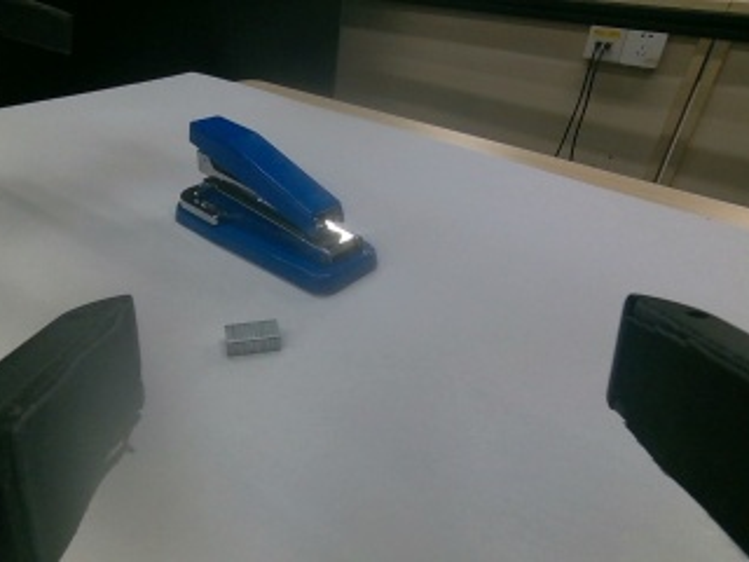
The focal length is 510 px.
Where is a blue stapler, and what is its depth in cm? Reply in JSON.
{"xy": [258, 207], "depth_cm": 29.3}
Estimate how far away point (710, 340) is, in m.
0.074
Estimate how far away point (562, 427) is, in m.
0.195
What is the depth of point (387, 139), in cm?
47.2
